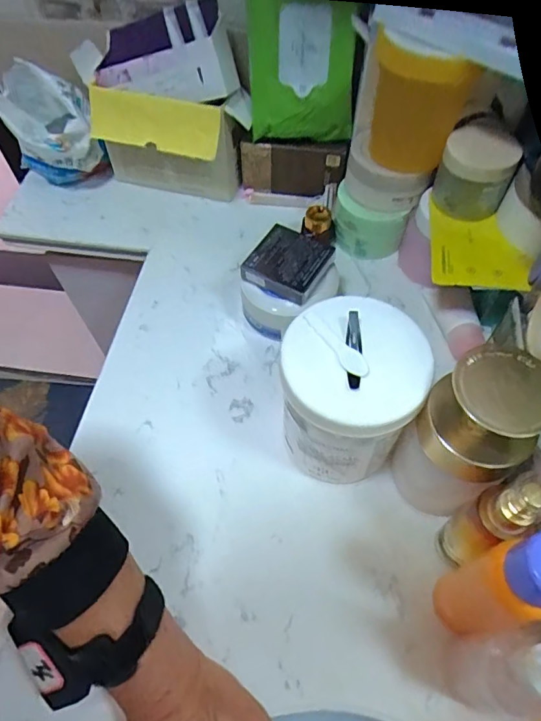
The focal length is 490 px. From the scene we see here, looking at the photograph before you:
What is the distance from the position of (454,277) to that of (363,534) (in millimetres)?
249

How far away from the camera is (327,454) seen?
1.280 feet

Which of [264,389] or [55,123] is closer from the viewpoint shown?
[264,389]

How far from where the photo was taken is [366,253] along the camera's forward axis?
0.588 meters

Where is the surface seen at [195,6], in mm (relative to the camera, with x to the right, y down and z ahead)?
(-79, -373, 516)

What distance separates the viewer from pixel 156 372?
20.27 inches

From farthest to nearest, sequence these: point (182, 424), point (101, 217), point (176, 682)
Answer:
point (101, 217)
point (182, 424)
point (176, 682)

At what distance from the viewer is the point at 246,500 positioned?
17.35 inches

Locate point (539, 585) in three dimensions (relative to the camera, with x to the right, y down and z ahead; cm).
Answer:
(14.6, 12.2, 26.6)

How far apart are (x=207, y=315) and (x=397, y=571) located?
1.046 ft

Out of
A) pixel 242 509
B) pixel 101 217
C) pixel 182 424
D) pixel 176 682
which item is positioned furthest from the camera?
pixel 101 217

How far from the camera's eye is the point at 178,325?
0.546m

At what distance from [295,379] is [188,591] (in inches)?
8.05

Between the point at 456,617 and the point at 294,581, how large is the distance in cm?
12.8

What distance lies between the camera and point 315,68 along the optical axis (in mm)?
534

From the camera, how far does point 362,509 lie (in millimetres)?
427

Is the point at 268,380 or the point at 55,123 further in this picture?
the point at 55,123

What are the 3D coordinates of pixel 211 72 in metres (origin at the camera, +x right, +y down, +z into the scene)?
(-0.065, -0.321, 0.547)

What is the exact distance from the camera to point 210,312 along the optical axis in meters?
0.551

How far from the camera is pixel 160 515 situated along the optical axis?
43.4cm

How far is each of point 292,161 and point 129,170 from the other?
216 millimetres

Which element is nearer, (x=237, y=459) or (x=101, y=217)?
(x=237, y=459)

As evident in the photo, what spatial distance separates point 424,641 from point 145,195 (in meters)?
0.592
